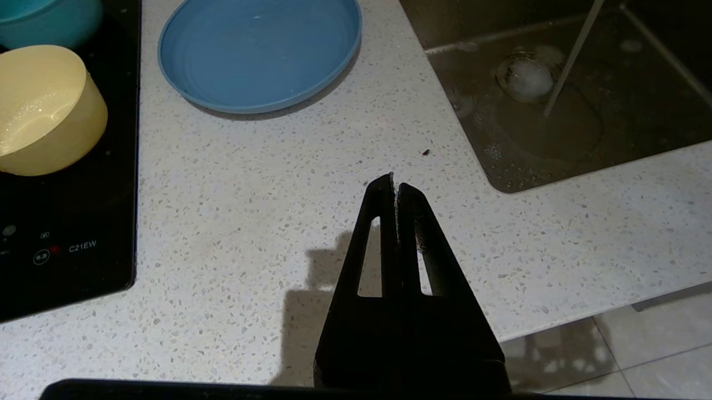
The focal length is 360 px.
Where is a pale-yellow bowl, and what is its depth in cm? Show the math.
Position in the image: (48, 108)
Endpoints: (53, 45), (53, 172)
Size in the image = 172 - 45 = 127 px
True size ≈ 11.2 cm
Distance = focal length * true size / size in the image = 360 * 11.2 / 127 = 31.7 cm
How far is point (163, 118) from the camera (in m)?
0.34
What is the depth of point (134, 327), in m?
0.26
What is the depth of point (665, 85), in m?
0.59
